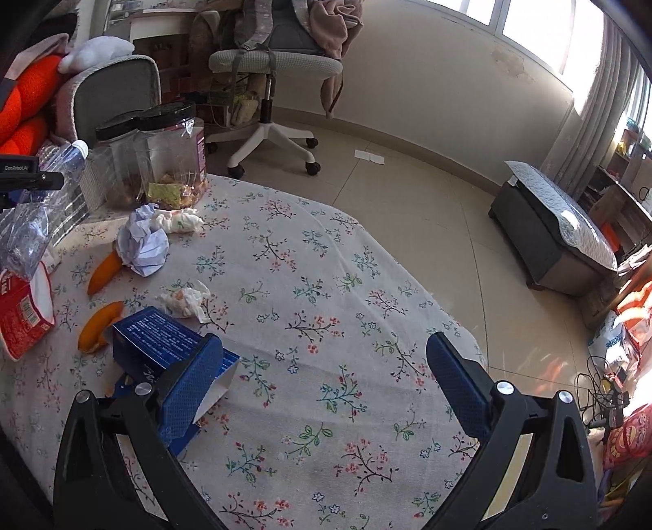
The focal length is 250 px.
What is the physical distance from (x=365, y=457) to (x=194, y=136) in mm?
439

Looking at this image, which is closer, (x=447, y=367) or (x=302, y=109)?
(x=447, y=367)

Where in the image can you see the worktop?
(326, 285)

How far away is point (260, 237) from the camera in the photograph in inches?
13.04

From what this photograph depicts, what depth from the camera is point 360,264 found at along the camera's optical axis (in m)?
0.350

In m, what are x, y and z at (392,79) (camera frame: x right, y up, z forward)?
(0.405, 1.140, 1.182)

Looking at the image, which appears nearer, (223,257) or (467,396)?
(467,396)

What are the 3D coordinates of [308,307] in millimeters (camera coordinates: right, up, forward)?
(-19, -45, 272)

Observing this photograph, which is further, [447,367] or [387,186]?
[387,186]

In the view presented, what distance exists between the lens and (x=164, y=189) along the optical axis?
0.317m

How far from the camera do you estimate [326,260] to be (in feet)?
1.075

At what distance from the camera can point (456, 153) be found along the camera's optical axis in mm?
1366

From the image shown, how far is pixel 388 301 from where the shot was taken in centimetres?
31.8

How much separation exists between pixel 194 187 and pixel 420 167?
1357 millimetres

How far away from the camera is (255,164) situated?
997 mm

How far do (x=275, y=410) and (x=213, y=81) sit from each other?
4.309ft

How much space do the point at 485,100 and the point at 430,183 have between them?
2.340 feet

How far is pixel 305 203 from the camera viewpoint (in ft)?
1.311
